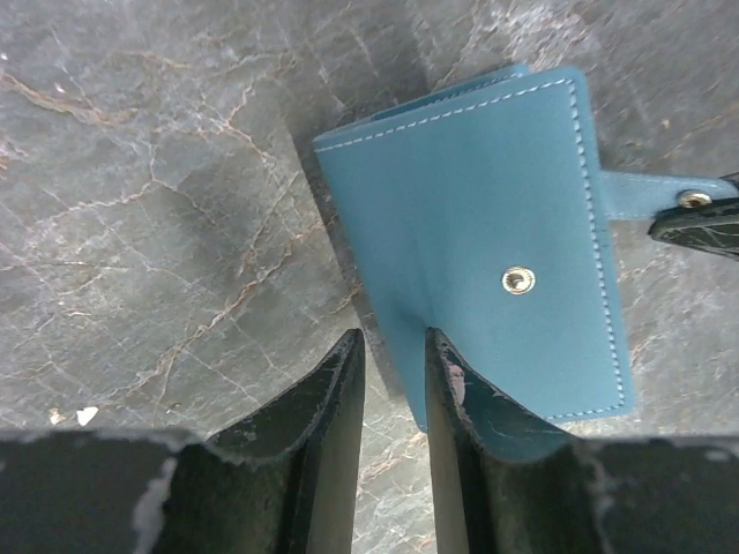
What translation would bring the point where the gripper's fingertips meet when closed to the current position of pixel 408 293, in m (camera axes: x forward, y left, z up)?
(0.000, -0.005, 0.014)

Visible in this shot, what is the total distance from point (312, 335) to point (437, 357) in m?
0.062

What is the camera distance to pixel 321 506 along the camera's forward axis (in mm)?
68

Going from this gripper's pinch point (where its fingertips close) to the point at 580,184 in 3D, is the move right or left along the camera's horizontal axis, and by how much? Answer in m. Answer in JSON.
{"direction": "right", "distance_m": 0.047}

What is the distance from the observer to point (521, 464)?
41 millimetres

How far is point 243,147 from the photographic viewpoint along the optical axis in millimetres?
148

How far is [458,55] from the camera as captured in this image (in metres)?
0.162

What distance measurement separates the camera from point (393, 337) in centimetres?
15.7

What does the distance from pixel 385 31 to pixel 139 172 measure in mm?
83

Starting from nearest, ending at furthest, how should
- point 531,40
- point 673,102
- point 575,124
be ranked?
point 575,124 < point 531,40 < point 673,102

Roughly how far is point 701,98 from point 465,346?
0.154 m

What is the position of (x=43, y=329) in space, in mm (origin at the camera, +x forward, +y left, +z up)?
(143, 90, -15)

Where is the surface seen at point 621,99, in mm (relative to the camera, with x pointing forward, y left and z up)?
(187, -98, 69)

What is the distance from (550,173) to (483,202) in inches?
0.73

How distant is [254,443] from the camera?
0.072 meters

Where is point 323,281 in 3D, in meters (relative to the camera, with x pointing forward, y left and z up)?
(0.166, 0.015, -0.001)

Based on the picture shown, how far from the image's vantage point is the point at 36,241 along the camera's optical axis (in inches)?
5.40

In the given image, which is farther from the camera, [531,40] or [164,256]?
[531,40]

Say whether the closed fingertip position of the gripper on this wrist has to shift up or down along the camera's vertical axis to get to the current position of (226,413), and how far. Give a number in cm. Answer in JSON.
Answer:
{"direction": "down", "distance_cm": 2.6}

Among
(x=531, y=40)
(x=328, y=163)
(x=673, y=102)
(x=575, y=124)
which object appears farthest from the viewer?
(x=673, y=102)

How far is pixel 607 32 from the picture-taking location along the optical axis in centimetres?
17.8

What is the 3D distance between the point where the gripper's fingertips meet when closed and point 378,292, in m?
0.015

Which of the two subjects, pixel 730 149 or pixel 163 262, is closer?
pixel 163 262

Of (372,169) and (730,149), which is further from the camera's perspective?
(730,149)

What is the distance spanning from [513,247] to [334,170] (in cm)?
5.4

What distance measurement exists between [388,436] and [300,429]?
117 mm

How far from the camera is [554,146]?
12.3cm
